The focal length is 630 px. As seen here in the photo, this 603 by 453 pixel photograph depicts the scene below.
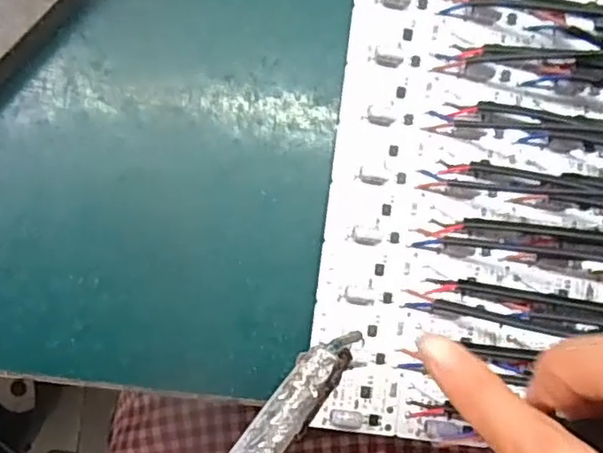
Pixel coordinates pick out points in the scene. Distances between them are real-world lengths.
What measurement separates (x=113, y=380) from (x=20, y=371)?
3.9 cm

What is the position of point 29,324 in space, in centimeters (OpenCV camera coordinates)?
(-11.3, 4.1, 24.9)

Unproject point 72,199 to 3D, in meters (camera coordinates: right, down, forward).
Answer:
(-0.097, -0.010, 0.259)

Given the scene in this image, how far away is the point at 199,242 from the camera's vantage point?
26.5 cm

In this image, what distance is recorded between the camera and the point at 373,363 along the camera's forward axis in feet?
0.861

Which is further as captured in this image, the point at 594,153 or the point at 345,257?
the point at 594,153

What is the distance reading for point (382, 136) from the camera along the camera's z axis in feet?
0.911

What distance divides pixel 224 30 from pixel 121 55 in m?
0.045

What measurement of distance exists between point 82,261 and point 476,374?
159 mm

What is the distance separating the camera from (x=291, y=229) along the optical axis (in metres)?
0.268

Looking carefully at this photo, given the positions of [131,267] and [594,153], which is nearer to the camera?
[131,267]

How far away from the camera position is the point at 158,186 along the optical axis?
0.266 m

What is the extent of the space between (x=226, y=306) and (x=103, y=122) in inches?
3.65

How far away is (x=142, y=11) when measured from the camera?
27.3 cm

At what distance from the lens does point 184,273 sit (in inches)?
10.35

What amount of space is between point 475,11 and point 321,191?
0.342ft

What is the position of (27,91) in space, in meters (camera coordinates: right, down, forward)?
(-0.115, -0.055, 0.261)

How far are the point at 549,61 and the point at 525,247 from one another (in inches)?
3.29

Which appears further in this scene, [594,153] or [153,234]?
[594,153]

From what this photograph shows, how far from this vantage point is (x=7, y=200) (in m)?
0.254

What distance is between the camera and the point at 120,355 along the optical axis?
254mm
